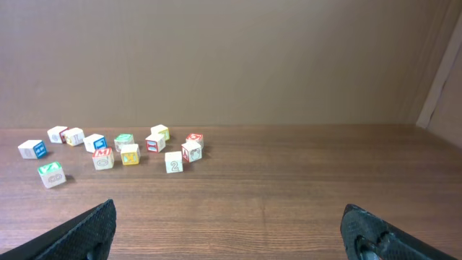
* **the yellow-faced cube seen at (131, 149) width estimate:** 1.3 inches
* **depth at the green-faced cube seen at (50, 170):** 15.5 inches
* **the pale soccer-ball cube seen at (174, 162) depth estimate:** 17.0 inches
